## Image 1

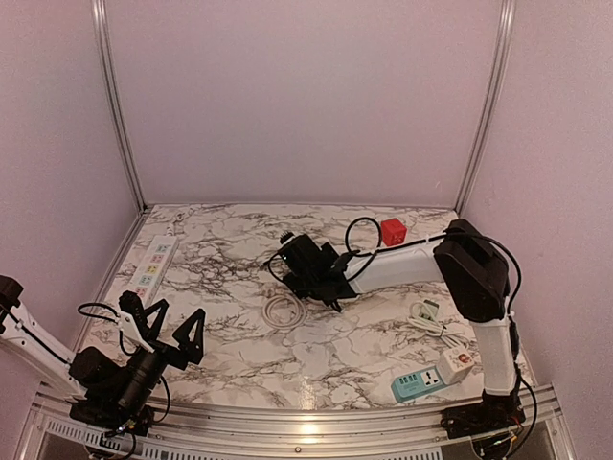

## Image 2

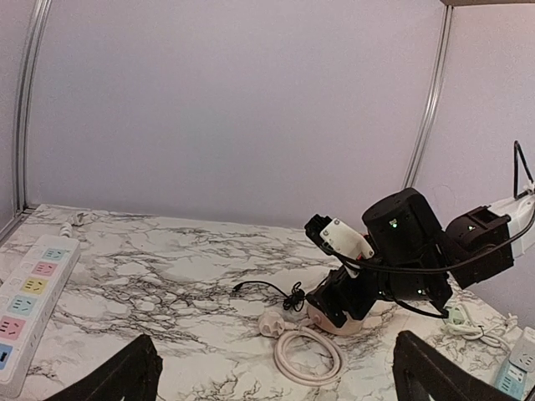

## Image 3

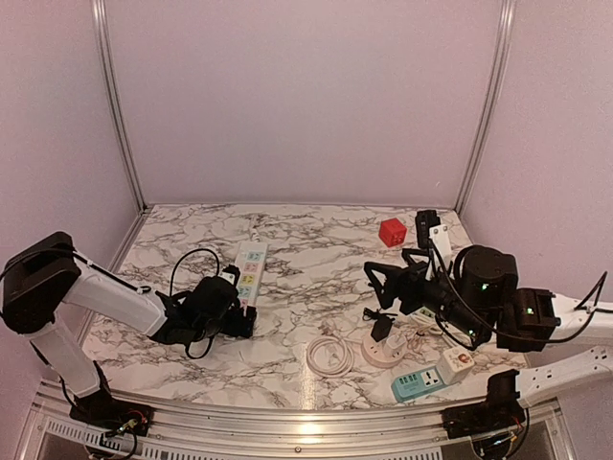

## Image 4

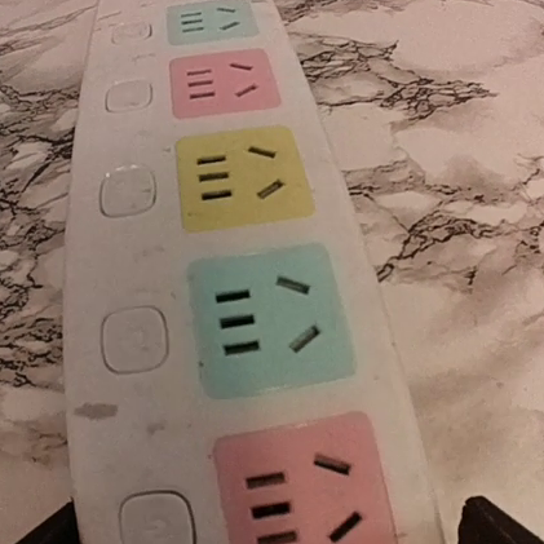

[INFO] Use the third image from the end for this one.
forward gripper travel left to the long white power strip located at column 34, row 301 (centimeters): 11
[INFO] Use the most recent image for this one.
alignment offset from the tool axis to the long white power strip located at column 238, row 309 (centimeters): left by 1, up by 5
